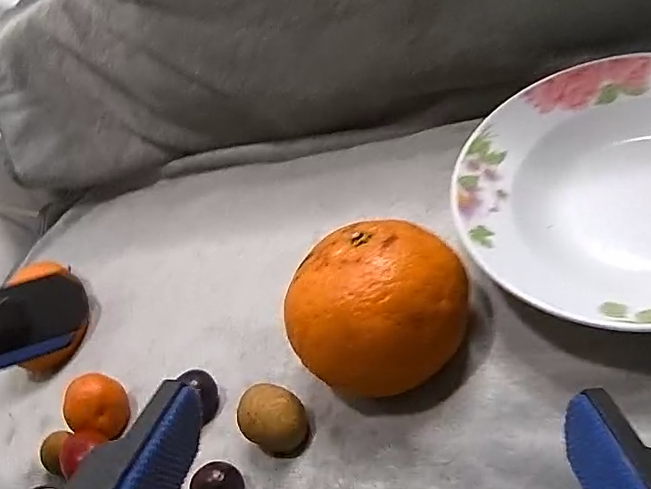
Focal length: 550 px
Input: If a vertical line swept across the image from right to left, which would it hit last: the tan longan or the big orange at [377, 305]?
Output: The tan longan.
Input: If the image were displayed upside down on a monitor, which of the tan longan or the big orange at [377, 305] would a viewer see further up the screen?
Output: The tan longan.
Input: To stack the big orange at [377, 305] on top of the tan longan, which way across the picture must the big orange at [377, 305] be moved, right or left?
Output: Left.
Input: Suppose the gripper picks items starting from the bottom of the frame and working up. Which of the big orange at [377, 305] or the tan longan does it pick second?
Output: The big orange.
